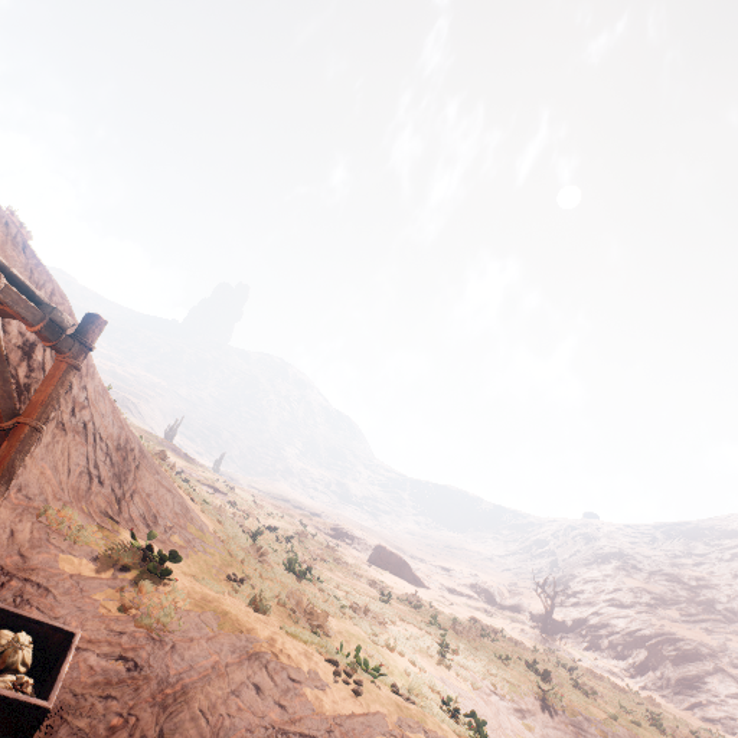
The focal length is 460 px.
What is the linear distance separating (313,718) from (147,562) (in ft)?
13.2

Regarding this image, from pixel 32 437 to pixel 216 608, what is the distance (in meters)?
3.87

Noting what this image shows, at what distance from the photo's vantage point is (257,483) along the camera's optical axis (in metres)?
74.3

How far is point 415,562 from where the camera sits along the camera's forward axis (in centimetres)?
6309

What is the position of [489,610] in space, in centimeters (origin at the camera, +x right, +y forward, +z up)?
(1353, 5238, -2787)

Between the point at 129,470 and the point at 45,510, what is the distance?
9.21ft

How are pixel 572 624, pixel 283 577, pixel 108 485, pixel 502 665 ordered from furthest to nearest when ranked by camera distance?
pixel 572 624, pixel 502 665, pixel 283 577, pixel 108 485

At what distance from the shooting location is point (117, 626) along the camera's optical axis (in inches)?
230

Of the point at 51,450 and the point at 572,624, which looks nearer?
the point at 51,450

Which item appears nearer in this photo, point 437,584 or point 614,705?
point 614,705

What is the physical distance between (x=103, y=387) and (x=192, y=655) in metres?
6.87

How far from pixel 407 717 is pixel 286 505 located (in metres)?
62.2

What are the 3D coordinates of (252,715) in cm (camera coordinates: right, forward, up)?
(-141, 522, -420)

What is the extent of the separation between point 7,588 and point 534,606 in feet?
202

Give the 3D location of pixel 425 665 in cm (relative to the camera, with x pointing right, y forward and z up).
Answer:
(172, 1402, -930)

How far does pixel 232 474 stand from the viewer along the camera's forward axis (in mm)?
74265

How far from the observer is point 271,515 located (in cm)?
3957

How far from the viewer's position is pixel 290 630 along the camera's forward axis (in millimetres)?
7888

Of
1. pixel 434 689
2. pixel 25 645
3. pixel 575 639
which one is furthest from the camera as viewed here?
pixel 575 639

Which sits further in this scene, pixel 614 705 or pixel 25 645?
pixel 614 705

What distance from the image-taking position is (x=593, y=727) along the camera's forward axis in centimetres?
1627

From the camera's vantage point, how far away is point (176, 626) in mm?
6204

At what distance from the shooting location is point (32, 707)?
3814 millimetres
